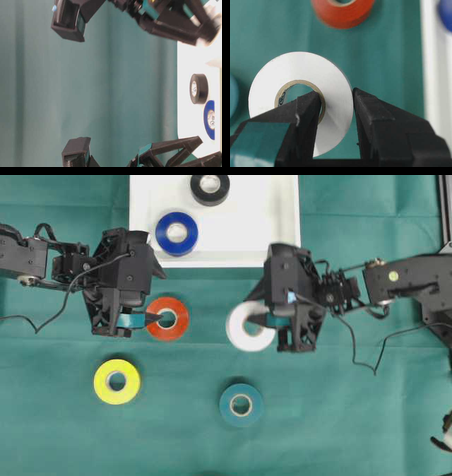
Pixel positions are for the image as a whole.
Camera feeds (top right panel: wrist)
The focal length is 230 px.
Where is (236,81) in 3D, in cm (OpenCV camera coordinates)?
(-12.1, -0.6, 26.4)

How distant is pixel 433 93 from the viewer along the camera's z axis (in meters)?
0.22

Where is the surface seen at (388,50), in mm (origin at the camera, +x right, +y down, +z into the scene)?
(58, -42, 267)

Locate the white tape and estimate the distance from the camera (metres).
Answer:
(304, 73), 0.144 metres

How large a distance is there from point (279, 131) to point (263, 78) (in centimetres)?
7.5

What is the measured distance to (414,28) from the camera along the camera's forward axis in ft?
0.89

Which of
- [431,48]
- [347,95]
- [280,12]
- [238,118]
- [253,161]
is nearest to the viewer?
[253,161]

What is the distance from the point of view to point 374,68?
264 millimetres

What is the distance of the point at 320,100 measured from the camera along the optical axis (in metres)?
0.15

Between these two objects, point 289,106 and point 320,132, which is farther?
point 320,132

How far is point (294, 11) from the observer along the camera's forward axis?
28.2 centimetres

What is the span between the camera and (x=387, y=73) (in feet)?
0.86

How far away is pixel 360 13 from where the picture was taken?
0.843 ft

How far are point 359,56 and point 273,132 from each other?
0.20 m

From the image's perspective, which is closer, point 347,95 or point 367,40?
point 347,95

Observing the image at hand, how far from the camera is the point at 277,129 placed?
8.2cm

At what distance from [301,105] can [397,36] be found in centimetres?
19.4
